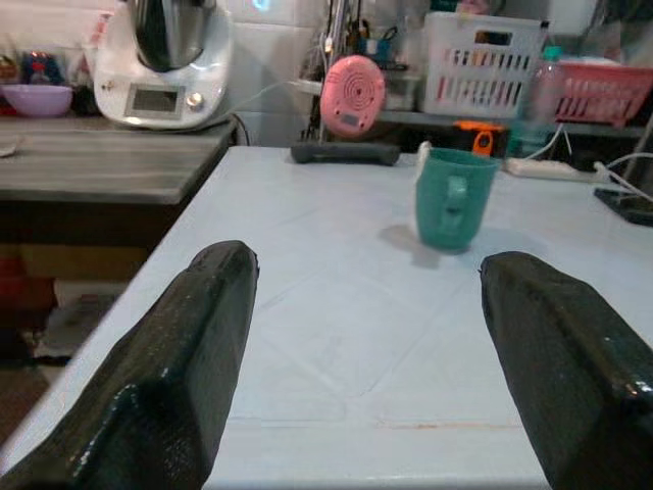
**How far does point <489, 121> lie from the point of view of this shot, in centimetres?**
Roughly 86.1 centimetres.

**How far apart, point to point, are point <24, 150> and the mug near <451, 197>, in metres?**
0.729 metres

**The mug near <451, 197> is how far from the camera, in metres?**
0.379 metres.

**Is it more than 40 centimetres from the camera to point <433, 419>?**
nope

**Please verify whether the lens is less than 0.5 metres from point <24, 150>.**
nope

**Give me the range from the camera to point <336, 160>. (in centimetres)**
The depth is 76.3 centimetres.

